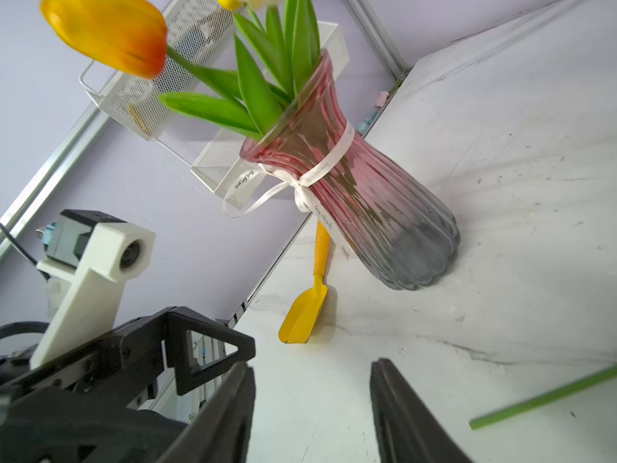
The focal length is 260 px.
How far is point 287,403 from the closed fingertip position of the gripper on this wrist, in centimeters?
27.8

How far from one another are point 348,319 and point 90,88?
529 millimetres

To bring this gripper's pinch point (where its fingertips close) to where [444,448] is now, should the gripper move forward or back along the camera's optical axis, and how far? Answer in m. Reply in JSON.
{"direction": "back", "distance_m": 0.038}

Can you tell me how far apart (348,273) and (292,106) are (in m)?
0.256

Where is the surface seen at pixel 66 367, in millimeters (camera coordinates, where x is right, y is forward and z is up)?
(-141, 153, -74)

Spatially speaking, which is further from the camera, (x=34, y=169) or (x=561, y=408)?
(x=34, y=169)

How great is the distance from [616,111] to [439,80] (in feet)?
0.933

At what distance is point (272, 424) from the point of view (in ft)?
1.078

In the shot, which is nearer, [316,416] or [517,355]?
[517,355]

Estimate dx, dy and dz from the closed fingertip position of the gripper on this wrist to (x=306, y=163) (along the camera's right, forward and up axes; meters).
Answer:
(-0.002, 0.097, 0.097)

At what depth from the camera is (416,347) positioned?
9.75 inches

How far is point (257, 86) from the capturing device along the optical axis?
15.1 centimetres

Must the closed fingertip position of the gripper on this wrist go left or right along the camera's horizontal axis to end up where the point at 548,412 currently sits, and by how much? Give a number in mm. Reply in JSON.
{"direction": "right", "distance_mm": 152}

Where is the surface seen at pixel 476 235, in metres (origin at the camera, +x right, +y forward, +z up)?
(0.171, 0.262, -0.003)

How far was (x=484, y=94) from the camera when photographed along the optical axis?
0.359m

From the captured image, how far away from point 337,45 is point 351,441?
1.650 ft

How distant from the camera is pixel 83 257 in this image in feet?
0.505

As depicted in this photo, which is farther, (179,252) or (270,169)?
(179,252)

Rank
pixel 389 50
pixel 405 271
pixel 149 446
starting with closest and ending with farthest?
pixel 149 446 → pixel 405 271 → pixel 389 50

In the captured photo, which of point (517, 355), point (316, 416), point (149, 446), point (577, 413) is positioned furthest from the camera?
point (316, 416)

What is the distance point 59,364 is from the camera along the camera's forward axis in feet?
0.504

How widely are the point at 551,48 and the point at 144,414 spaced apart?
0.513 meters

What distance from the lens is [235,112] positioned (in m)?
0.167

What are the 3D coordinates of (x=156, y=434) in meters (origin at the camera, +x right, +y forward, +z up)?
(-0.068, 0.117, -0.084)

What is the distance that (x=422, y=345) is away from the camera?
0.244 meters

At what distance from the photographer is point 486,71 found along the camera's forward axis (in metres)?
0.380

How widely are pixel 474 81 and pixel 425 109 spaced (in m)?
0.077
